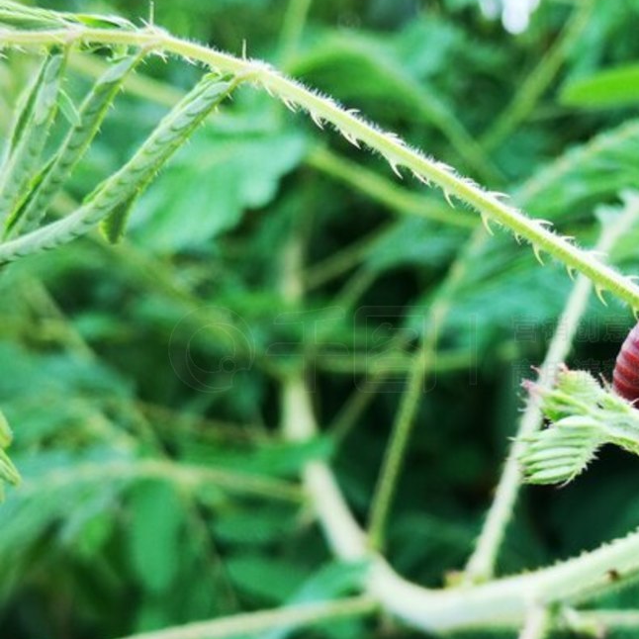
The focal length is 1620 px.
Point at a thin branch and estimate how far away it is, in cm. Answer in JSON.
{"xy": [416, 392], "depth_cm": 21.8}
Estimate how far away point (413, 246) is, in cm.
25.5
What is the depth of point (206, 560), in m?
0.231
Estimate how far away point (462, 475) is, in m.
0.272
